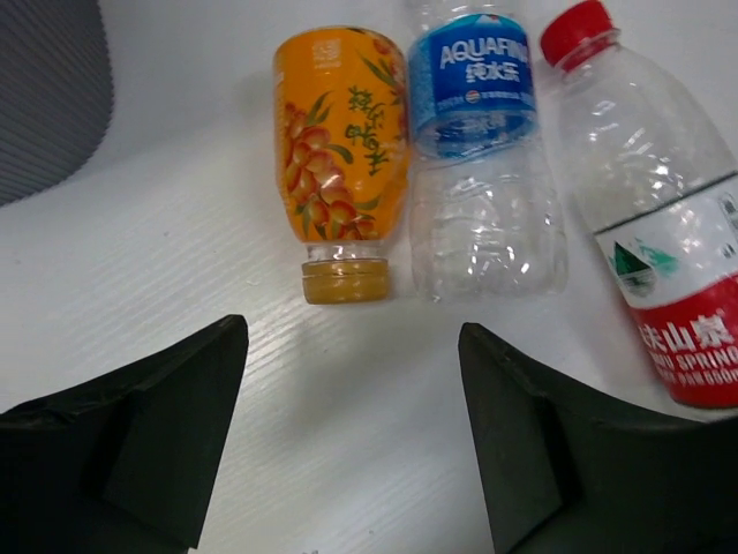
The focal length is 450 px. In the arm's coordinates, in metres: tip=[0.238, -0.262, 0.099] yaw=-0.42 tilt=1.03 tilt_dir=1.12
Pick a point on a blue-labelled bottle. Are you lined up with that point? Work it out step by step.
Blue-labelled bottle: pixel (486, 216)
Going straight down, the gripper lands at: (350, 338)
Offset right in the image ~ 0.061 m
Offset up in the image ~ 0.053 m
Image right, in the arm's axes = (cos(yaw), sin(yaw)) = (cos(-0.42), sin(-0.42)) = (0.913, -0.408)
Image up, in the arm's axes = (-sin(yaw), cos(yaw)) = (0.408, 0.913)
Move = offset right * image right + offset up * image up = 0.061 * (0.913, -0.408) + 0.053 * (0.408, 0.913) = (0.077, 0.024) m
Target = tip + move = (0.238, -0.262) + (0.077, 0.024) = (0.315, -0.238) m
Distance to move = sqrt(0.077**2 + 0.024**2) = 0.081 m
Lined up (within 0.02 m)? 0.081 >= 0.02, so no
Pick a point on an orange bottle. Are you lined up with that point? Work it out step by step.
Orange bottle: pixel (339, 75)
Going straight down, the gripper lands at: (350, 338)
Offset right in the image ~ -0.006 m
Offset up in the image ~ 0.107 m
Image right, in the arm's axes = (cos(yaw), sin(yaw)) = (cos(-0.42), sin(-0.42)) = (0.913, -0.408)
Image up, in the arm's axes = (-sin(yaw), cos(yaw)) = (0.408, 0.913)
Move = offset right * image right + offset up * image up = -0.006 * (0.913, -0.408) + 0.107 * (0.408, 0.913) = (0.038, 0.100) m
Target = tip + move = (0.238, -0.262) + (0.038, 0.100) = (0.276, -0.162) m
Distance to move = sqrt(0.038**2 + 0.100**2) = 0.107 m
Lined up (within 0.02 m)? 0.107 >= 0.02, so no
